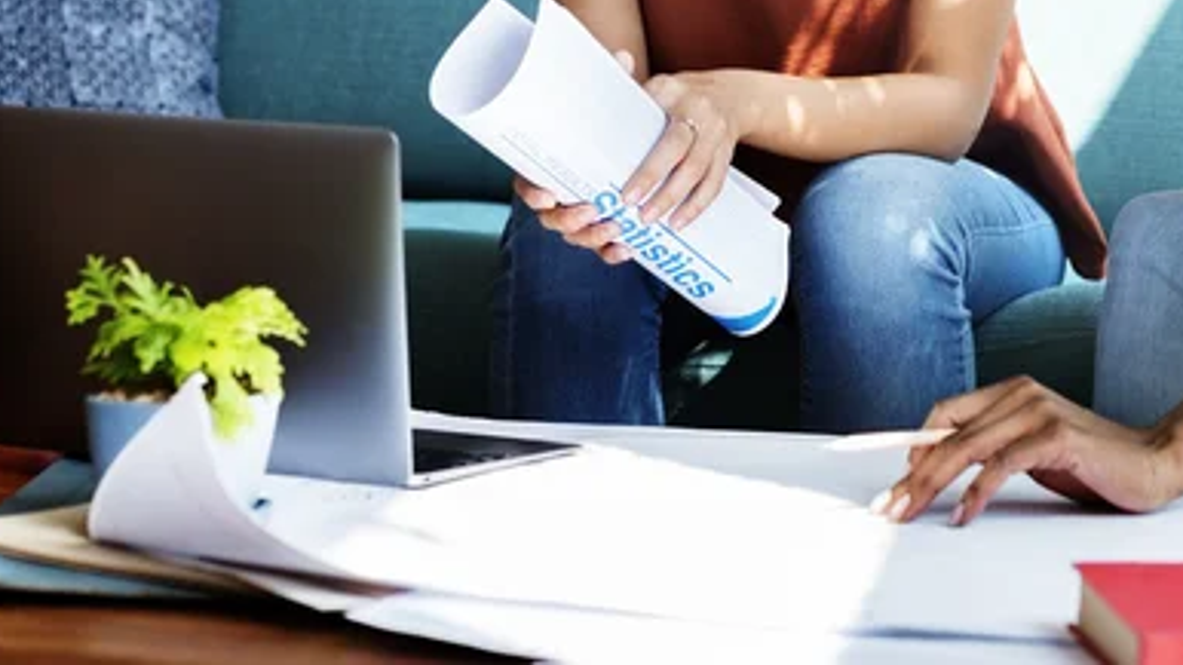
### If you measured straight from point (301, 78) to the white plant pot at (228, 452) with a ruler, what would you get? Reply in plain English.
Roughly 1.82 m.

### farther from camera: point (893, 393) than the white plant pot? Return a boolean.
true

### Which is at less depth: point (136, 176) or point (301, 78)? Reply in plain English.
It's point (136, 176).

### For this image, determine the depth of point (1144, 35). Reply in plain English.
It's about 3.53 m away.

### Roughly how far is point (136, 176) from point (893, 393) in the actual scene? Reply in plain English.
Around 0.78 m, point to point.

